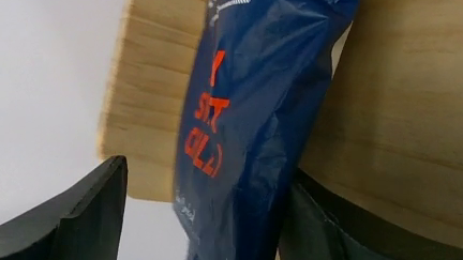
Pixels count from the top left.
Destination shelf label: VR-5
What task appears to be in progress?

Grasping or handling a package

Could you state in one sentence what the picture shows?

The picture shows a close view of a shiny dark blue package with orange-red printing, positioned between dark gripper fingers in front of a light brown surface.

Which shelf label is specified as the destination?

The specified destination shelf label is VR-5.

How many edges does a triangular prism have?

Nine edges

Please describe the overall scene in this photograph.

A dark blue, glossy package with orange-red lettering lies between the two dark fingers of a gripper. Behind it is a light brown surface that resembles wood, and a plain pale area fills the left side of the view.

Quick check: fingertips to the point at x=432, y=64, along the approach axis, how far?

0.010 m

